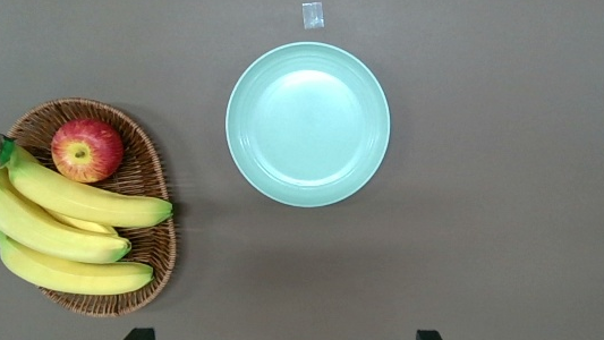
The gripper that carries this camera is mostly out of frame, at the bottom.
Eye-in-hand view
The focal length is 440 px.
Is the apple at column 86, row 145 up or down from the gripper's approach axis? Up
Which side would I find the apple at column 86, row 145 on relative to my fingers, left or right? Left
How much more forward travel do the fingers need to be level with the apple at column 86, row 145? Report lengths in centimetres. 33.8 centimetres
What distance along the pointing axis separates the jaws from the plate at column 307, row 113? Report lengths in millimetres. 390 millimetres
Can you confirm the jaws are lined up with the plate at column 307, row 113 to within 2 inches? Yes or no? No
